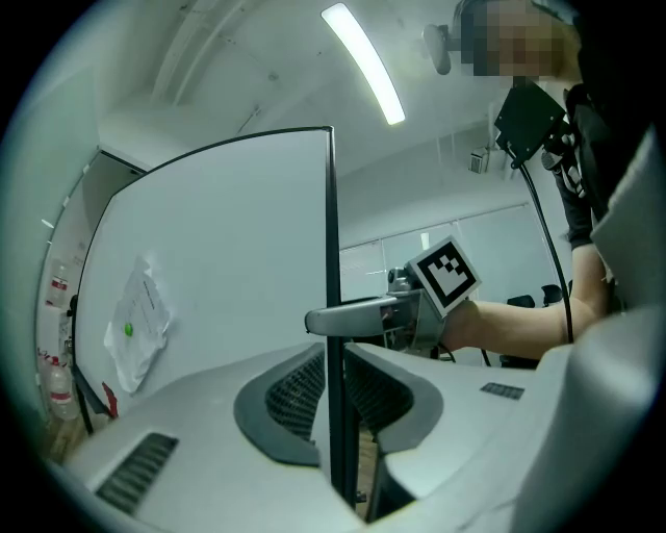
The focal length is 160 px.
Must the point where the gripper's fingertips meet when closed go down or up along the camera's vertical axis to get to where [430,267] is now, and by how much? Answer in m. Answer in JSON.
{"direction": "up", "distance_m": 0.052}

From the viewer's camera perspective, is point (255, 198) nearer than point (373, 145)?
Yes

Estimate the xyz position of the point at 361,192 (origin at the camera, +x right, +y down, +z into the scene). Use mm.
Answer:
(490, -1295, 2595)

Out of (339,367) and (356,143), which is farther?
(356,143)

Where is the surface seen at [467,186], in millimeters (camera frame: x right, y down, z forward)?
(1954, -1149, 1737)

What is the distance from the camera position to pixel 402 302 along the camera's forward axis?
155mm

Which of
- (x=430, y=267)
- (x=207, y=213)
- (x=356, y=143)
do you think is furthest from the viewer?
(x=356, y=143)

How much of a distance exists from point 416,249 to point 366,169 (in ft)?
5.676

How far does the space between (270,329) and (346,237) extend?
250.4 centimetres

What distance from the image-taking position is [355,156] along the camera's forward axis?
7.558 ft

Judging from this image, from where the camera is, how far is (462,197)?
69.60 inches

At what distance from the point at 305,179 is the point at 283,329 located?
0.908 ft

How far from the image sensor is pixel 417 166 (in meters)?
2.119

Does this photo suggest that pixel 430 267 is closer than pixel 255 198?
Yes

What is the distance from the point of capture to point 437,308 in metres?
0.141

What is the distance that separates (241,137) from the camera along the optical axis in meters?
0.347

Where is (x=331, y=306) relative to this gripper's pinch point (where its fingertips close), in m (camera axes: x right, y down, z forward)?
(-0.011, 0.004, 0.105)

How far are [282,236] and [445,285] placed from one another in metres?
0.241

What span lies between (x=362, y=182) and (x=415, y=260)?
2897mm

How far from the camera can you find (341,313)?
0.524ft

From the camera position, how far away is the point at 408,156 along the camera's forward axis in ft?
7.219

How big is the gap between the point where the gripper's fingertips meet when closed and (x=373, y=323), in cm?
5.5

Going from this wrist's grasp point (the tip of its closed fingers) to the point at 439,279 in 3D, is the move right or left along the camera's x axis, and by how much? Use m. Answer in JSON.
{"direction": "right", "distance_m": 0.105}

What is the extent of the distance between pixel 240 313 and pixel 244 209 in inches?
7.60

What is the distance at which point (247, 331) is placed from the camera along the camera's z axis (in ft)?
0.703

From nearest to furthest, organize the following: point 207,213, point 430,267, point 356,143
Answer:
point 430,267
point 207,213
point 356,143

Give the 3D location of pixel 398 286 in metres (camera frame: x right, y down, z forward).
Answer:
(0.077, 0.026, 0.179)
